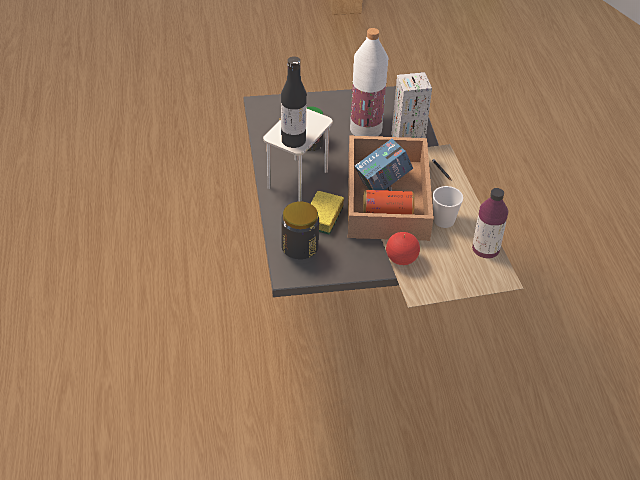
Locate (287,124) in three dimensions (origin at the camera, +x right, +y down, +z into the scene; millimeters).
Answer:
(-77, -272, 2280)

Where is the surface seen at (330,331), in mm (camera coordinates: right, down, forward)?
(36, 316, 3345)

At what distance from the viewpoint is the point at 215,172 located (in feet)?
12.849

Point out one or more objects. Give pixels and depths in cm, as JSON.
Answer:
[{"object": "bottle", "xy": [369, 87], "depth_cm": 249.8}, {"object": "can", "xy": [388, 202], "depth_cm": 234.9}]

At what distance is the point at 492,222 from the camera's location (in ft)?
7.302

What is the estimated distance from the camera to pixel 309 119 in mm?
2406

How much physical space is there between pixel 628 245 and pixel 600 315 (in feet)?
1.295

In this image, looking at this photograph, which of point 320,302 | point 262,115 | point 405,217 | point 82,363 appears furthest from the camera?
point 320,302

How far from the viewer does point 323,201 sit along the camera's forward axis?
2.390 meters

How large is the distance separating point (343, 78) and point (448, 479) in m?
2.075

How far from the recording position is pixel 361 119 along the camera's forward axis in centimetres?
257.6

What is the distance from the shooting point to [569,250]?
11.976 ft

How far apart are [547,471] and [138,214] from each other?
1.786 m

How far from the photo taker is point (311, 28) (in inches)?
184.00

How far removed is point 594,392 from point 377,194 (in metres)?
1.285

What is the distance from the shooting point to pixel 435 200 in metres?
2.329

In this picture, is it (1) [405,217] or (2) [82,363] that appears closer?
(1) [405,217]

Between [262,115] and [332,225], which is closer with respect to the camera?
[332,225]
